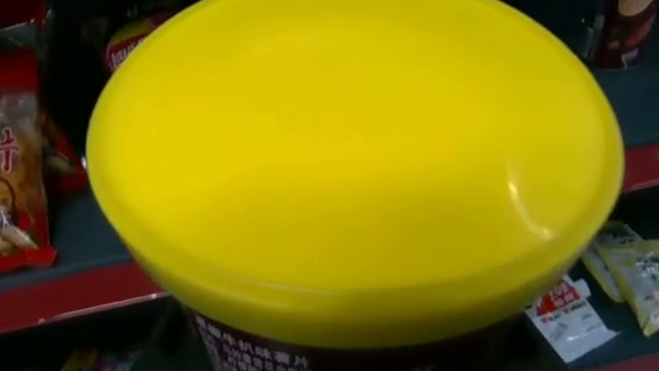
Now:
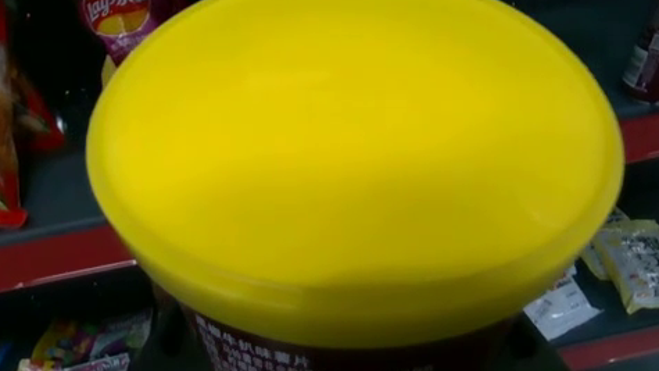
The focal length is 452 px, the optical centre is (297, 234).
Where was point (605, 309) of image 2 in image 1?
[622, 331]
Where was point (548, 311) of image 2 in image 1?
[563, 334]
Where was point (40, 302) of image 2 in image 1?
[63, 331]
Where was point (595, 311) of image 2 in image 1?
[612, 334]
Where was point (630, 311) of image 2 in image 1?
[647, 333]
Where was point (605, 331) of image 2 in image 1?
[624, 353]
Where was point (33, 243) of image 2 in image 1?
[63, 280]
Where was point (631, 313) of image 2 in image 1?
[649, 335]
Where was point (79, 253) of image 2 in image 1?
[105, 288]
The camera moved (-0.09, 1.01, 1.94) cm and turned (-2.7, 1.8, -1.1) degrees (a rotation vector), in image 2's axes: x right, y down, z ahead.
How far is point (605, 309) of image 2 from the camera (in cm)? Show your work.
Same point in image 1: (622, 331)
Lens distortion: small
Corrected for the turn = (622, 331) rotated by (2.7, -1.8, 1.1) degrees = (596, 313)
Shift in x = 596 − 605 = -9 px, too small to triangulate
Depth by eye ≈ 72.4 cm
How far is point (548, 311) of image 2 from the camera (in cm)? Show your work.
Same point in image 1: (563, 334)
Lens distortion: small
Corrected for the turn = (563, 334) rotated by (2.7, -1.8, 1.1) degrees = (540, 315)
Shift in x = 540 − 548 = -8 px, too small to triangulate
Depth by eye ≈ 70.2 cm
